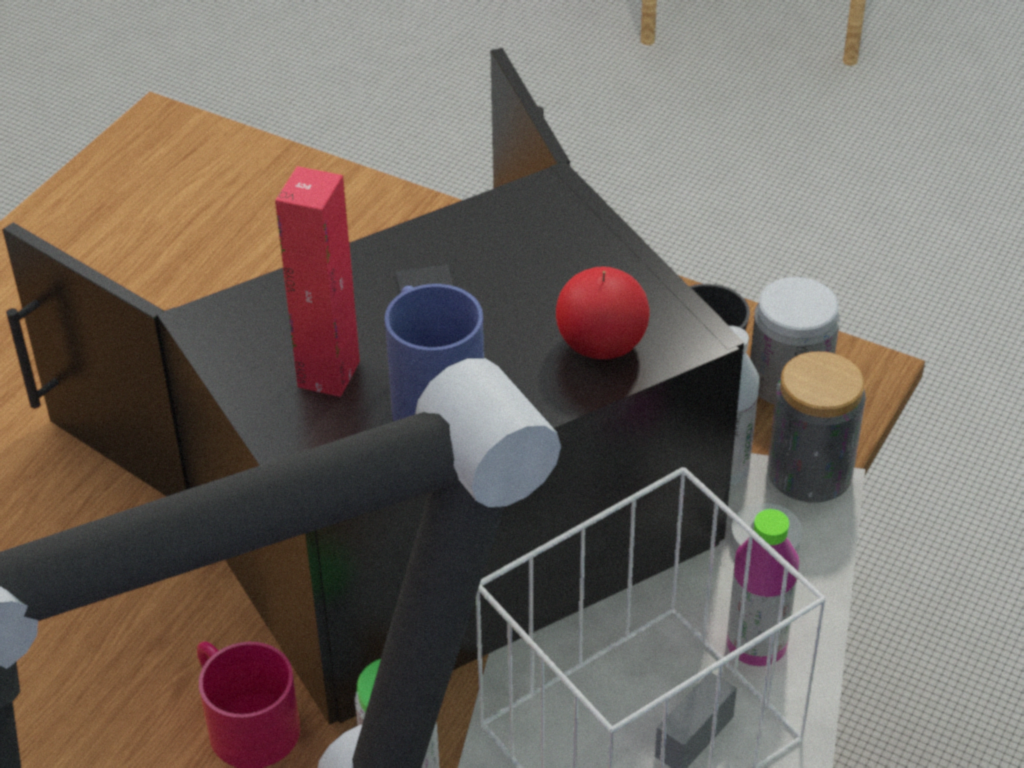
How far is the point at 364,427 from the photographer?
5.436 ft

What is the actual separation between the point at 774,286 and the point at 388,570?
1.872ft

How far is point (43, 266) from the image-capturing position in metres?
1.84

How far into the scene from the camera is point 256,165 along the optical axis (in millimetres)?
2340

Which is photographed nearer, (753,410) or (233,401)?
(233,401)

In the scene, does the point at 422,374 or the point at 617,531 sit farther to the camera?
the point at 617,531

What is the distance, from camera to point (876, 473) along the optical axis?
290.0cm

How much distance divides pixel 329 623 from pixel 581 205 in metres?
0.48

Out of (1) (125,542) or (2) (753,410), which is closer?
(1) (125,542)

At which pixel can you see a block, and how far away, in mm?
(695, 722), 1702 mm

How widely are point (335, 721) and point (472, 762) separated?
5.16 inches

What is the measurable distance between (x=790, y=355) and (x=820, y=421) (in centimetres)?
13.8

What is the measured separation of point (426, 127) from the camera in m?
3.52

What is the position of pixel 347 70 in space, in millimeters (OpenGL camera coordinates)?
(-306, 583, -3644)

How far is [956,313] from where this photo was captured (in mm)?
3148

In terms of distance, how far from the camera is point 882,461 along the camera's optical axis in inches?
114.84

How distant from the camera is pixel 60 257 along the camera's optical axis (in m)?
1.82

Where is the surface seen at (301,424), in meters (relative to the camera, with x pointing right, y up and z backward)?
(-0.178, -0.034, -1.660)
